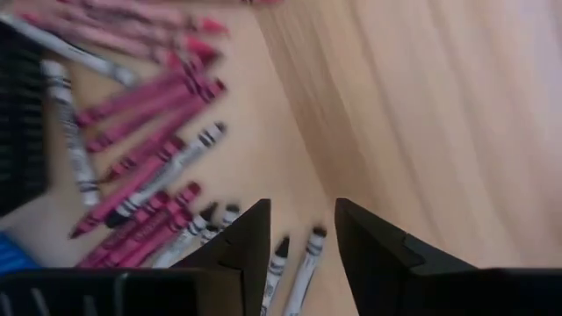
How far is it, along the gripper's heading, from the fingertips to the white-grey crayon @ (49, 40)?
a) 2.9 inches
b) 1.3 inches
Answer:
a)
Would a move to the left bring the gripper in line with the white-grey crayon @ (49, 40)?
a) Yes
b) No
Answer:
a)
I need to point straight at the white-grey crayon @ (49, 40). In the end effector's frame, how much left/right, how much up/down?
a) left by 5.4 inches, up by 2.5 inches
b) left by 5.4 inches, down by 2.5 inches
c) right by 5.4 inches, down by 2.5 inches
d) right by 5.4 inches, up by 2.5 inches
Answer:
a)
